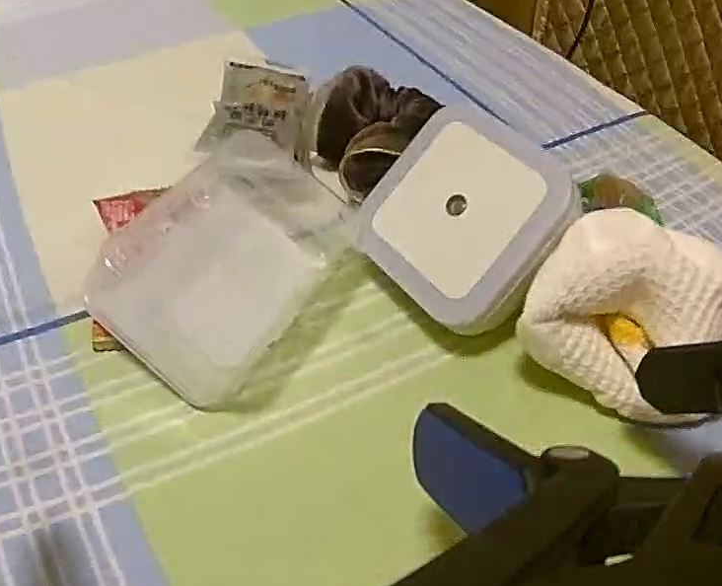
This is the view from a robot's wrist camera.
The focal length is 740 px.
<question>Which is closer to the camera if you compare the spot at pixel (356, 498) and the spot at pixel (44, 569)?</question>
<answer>the spot at pixel (44, 569)</answer>
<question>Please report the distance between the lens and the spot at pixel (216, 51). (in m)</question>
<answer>around 0.39 m</answer>
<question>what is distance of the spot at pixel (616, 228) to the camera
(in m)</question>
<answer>around 0.22 m</answer>
